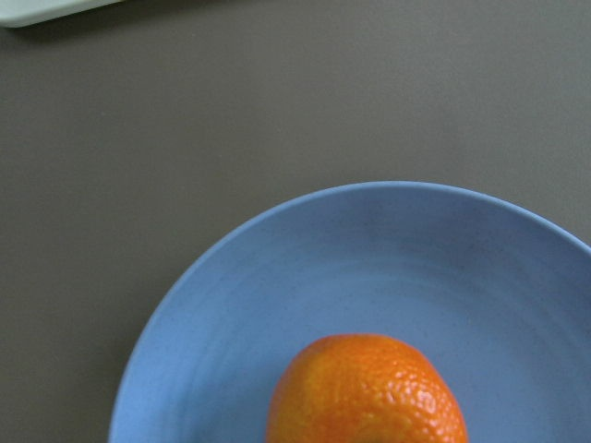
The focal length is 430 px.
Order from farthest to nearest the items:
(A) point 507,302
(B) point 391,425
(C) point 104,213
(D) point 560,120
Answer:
1. (C) point 104,213
2. (D) point 560,120
3. (A) point 507,302
4. (B) point 391,425

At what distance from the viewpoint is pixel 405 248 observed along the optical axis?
185 millimetres

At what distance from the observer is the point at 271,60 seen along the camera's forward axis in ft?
0.720

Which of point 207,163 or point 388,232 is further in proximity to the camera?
point 207,163

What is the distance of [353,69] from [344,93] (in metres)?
0.013

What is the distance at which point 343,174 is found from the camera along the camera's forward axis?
206mm

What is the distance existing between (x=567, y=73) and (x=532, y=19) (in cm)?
3.2

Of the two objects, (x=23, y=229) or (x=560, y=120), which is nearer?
(x=560, y=120)

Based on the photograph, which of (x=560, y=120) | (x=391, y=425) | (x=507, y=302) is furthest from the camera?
(x=560, y=120)

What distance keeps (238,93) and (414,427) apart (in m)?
0.169

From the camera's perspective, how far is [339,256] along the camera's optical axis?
0.188 m

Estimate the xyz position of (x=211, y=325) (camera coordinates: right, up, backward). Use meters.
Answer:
(-0.036, -0.045, -0.183)

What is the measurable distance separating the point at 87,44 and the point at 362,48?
0.149m

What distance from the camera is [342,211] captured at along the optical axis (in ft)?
0.585

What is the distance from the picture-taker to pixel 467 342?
182 mm

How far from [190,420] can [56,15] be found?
22.0cm

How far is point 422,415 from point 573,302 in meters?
0.083

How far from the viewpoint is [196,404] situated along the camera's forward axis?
181 millimetres

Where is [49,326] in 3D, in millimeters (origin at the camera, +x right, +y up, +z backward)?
(-124, -53, -213)

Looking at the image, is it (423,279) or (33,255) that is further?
(33,255)

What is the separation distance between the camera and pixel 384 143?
0.206 meters

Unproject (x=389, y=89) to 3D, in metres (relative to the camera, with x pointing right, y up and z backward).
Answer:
(0.045, 0.065, -0.210)

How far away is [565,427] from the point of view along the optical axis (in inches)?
6.73
